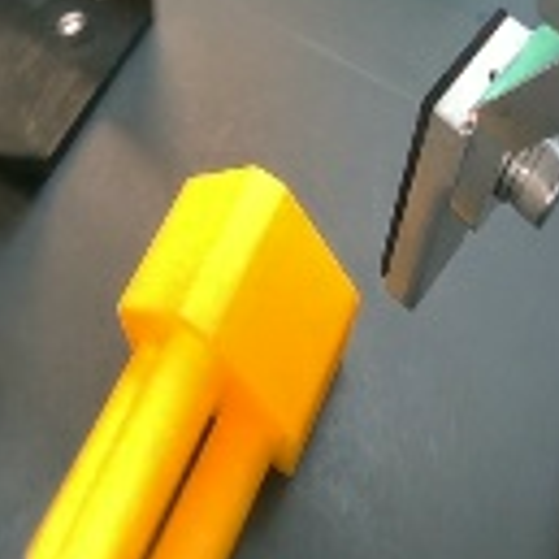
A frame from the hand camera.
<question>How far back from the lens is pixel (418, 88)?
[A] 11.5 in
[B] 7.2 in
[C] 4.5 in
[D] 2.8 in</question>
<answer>A</answer>
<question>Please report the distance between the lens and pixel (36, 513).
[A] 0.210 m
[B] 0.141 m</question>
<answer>A</answer>
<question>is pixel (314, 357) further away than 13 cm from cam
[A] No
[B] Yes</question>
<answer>B</answer>
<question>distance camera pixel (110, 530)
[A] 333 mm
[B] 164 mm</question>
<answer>B</answer>
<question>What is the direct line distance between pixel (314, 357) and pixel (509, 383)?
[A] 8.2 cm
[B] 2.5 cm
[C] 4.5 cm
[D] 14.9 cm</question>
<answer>A</answer>
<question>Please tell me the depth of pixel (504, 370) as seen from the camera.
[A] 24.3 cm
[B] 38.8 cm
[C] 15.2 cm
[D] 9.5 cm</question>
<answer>A</answer>
